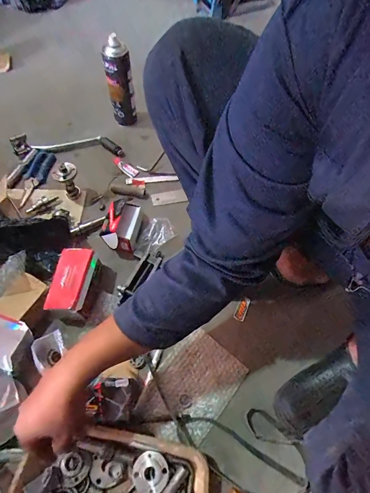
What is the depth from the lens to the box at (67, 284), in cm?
55.7
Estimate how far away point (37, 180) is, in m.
0.730
